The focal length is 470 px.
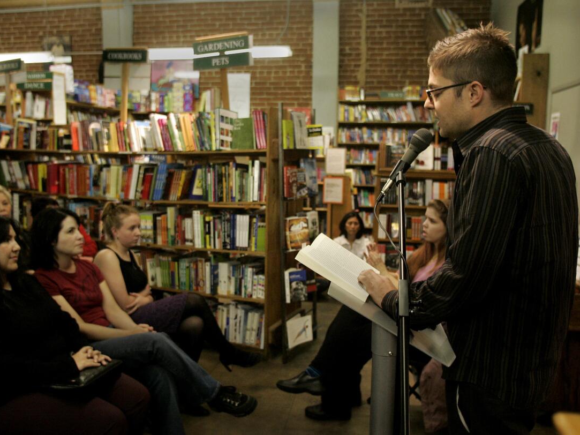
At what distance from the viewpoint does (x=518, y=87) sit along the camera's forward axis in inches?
203

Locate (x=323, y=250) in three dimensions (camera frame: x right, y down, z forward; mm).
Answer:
(98, 97, 1373)

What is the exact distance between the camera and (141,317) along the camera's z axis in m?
2.73

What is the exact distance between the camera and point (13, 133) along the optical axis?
219 inches

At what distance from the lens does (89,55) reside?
9.31m

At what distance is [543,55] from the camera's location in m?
5.20

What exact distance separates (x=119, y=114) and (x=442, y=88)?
7259 mm

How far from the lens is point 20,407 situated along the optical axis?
1.71 meters

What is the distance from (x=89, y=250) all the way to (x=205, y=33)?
6334 mm

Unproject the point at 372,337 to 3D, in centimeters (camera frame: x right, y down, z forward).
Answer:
(24, 35, 137)

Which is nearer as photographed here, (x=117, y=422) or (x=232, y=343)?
(x=117, y=422)

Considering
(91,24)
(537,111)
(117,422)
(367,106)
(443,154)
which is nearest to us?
(117,422)

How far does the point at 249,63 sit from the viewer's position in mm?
3735

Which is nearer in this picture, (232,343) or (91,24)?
(232,343)

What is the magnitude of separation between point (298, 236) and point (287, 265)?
0.25 meters

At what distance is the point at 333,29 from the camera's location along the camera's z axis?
27.1 feet

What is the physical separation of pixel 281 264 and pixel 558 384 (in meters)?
1.92

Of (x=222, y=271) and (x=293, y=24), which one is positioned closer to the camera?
(x=222, y=271)

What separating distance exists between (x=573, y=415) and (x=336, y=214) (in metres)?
5.48

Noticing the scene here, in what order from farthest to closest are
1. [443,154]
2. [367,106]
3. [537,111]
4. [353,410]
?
[367,106] → [443,154] → [537,111] → [353,410]

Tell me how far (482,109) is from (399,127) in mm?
6929

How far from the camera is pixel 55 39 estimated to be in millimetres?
9435

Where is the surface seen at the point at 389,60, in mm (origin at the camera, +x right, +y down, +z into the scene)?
(1760, -2794, 8311)
